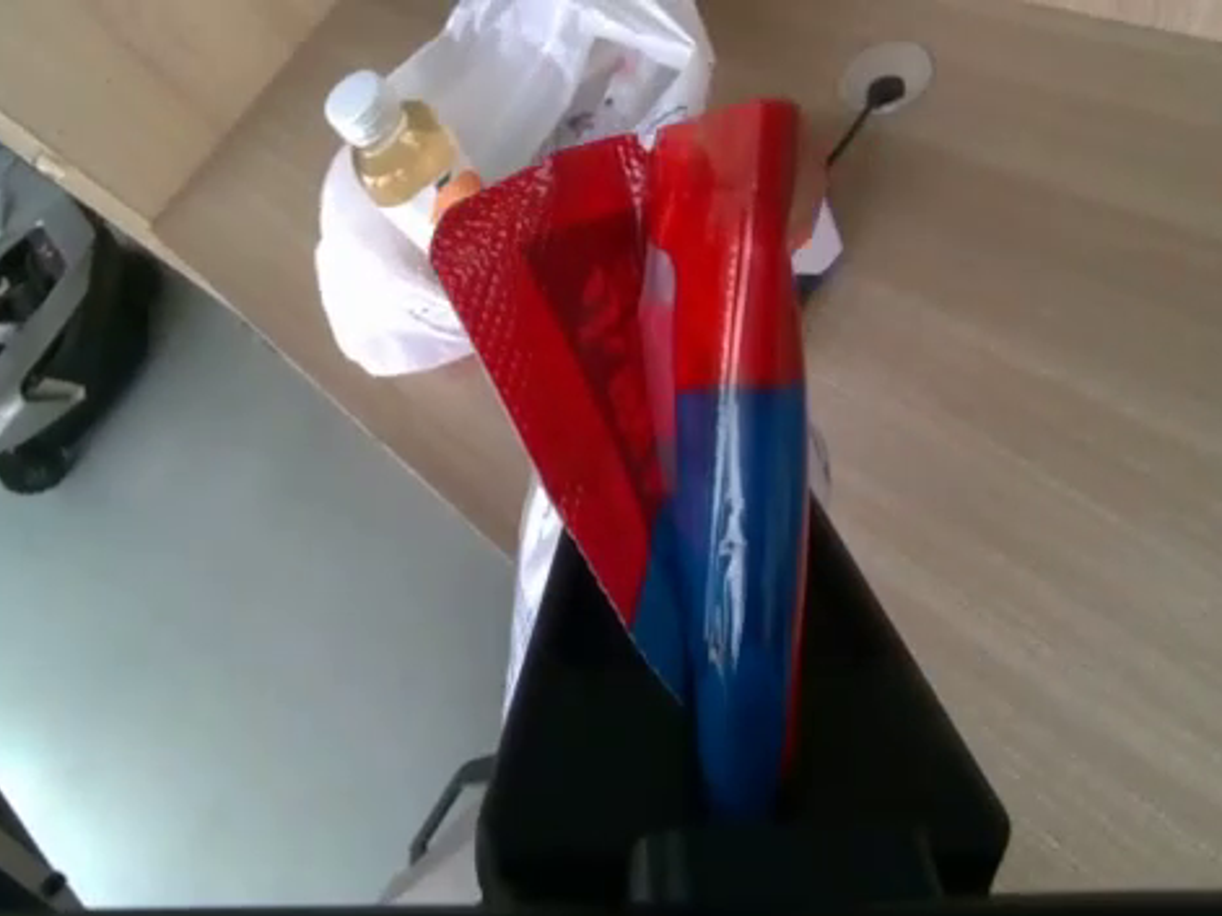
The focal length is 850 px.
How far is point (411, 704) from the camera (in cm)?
134.6
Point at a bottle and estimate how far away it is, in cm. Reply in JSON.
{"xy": [411, 169], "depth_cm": 49.1}
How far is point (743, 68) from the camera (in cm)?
60.8
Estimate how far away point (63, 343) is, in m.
1.730
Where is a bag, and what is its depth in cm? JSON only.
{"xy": [543, 76], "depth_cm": 63.2}
